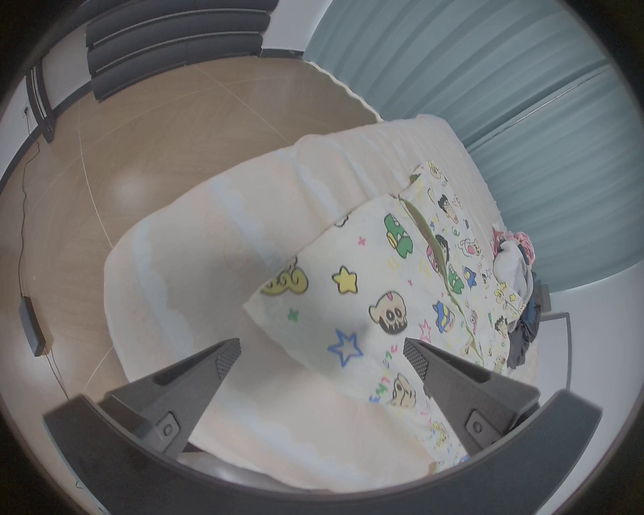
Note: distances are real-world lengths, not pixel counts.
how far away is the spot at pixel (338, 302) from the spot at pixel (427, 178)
0.282 m
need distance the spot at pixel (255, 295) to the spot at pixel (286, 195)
0.085 m
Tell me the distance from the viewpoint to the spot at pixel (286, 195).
0.140 m
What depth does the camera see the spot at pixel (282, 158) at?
0.157 m
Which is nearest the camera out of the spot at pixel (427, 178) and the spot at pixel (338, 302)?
the spot at pixel (338, 302)
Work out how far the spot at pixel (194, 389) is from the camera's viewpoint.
0.047 m
